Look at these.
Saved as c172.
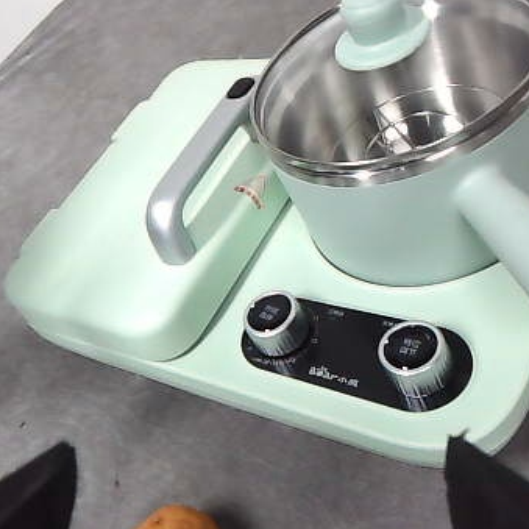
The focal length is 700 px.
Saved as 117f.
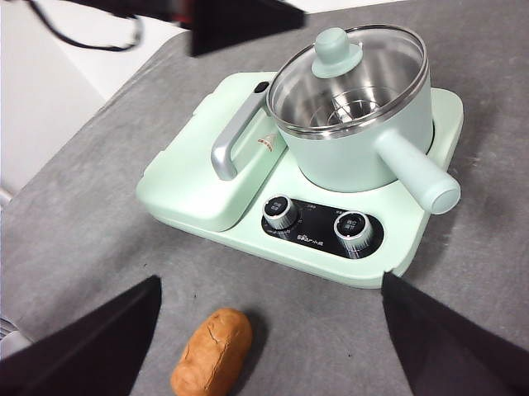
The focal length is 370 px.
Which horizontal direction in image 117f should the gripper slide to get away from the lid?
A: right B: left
B
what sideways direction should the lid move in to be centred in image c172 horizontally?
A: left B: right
A
